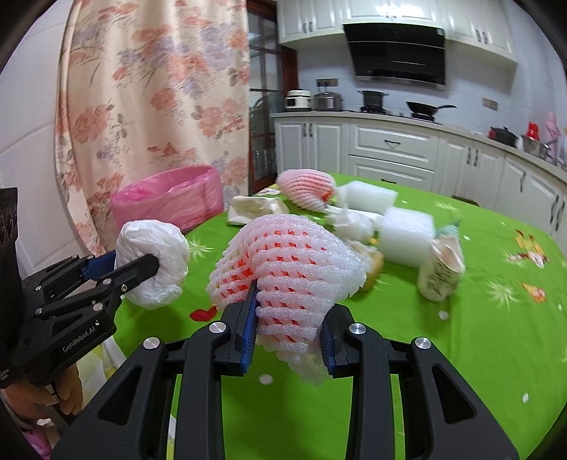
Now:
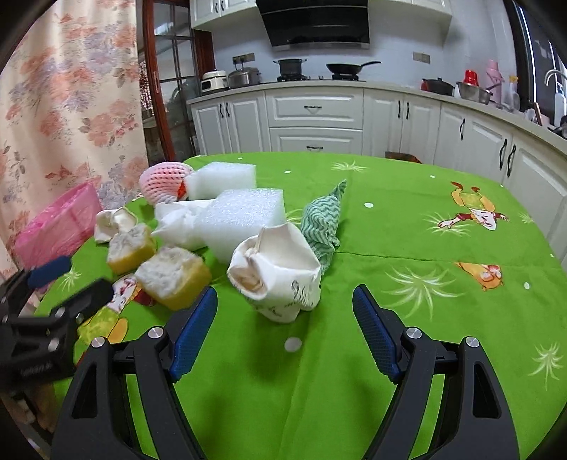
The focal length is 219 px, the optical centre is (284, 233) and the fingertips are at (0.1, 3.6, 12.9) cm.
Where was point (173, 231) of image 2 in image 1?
[354, 228]
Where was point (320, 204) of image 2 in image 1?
[449, 230]
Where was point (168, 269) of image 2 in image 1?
[358, 255]
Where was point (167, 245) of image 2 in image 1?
[347, 238]
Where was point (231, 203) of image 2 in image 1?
[399, 217]
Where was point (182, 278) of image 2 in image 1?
[372, 264]
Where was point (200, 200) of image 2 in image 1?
[352, 210]
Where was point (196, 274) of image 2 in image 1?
[379, 263]
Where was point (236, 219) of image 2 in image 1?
[407, 229]
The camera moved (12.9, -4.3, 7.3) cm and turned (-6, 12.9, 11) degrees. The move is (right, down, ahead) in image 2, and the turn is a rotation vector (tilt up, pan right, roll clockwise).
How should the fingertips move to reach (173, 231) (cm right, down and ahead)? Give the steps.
Match in image 1: (354, 228)
Lens distortion: too large to triangulate
Estimated depth ≈ 19.2 cm
Right of the camera ≈ -10.8 cm
Down from the camera ≈ -0.2 cm
From the fingertips = (right, down, depth) - fingertips = (-10.8, -0.2, 19.2) - (0.1, 3.6, 12.9) = (-10.9, -3.8, 6.3) cm
If I closed now, would that point be between the fingertips? no
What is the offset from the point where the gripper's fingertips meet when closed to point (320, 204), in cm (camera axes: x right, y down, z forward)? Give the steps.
Match in image 1: (449, 230)
Lens distortion: too large to triangulate
Estimated depth ≈ 20.5 cm
Right of the camera = (x - centre x) * depth / focal length = (320 - 284) * 20.5 / 219 = 3.4 cm
Down from the camera = (y - centre y) * depth / focal length = (204 - 233) * 20.5 / 219 = -2.7 cm
From the fingertips = (right, down, depth) - fingertips = (3.4, -2.7, 20.5) - (0.1, 3.6, 12.9) = (3.3, -6.3, 7.6) cm
If I closed now, would that point be between the fingertips? no
